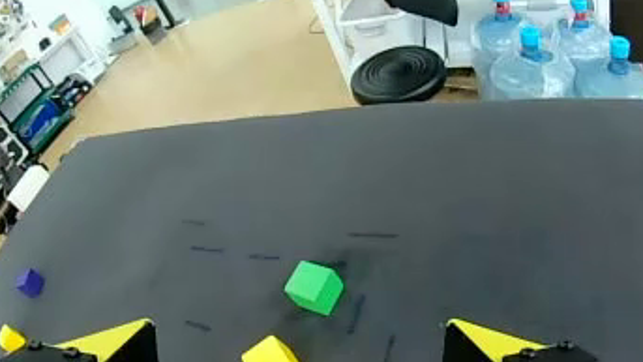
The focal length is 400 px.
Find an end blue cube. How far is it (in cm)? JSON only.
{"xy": [29, 284], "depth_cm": 46.7}
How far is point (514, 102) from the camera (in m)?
0.382
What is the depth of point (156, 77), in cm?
305.0
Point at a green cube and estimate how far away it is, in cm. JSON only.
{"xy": [315, 286], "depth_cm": 29.5}
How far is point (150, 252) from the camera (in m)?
0.443
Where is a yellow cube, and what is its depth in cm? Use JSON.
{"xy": [270, 361], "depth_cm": 26.3}
